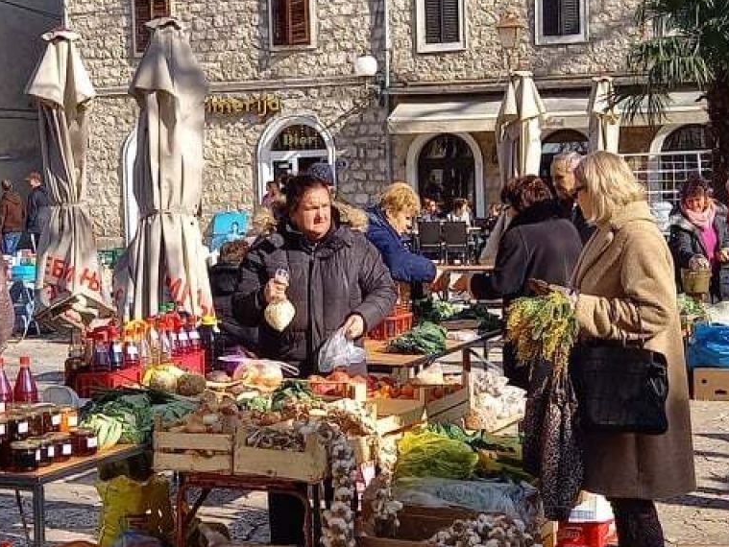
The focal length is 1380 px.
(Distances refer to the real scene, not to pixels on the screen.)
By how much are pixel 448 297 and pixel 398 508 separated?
6.98 metres

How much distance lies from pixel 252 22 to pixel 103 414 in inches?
887

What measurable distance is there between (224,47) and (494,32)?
548 cm

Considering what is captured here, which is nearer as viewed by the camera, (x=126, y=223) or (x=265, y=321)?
(x=265, y=321)

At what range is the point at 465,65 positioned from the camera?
25.8 m

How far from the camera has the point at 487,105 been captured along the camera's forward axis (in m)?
25.2

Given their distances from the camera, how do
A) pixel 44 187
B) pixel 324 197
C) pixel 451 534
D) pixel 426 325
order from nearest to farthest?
pixel 451 534, pixel 324 197, pixel 426 325, pixel 44 187

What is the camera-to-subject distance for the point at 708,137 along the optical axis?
19.2 m

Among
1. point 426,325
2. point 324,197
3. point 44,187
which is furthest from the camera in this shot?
point 44,187

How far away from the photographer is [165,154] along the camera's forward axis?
9.54 m

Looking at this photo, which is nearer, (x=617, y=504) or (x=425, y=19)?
(x=617, y=504)

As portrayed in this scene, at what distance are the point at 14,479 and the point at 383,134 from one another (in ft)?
72.3

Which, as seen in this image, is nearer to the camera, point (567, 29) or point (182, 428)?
point (182, 428)

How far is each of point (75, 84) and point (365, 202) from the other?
15.8 meters

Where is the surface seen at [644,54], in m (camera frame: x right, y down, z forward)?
(3.95, -3.09, 19.49)

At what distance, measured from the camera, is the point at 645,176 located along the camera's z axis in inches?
965

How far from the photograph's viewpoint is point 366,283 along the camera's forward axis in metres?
5.99

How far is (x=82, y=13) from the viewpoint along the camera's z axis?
1117 inches

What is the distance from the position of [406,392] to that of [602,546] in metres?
1.08

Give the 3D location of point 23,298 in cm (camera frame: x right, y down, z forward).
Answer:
(-394, 29, 1601)

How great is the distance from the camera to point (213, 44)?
89.9 feet

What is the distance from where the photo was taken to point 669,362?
5.00 meters

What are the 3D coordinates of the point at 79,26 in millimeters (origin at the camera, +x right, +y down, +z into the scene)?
(-5848, -5071, 28457)
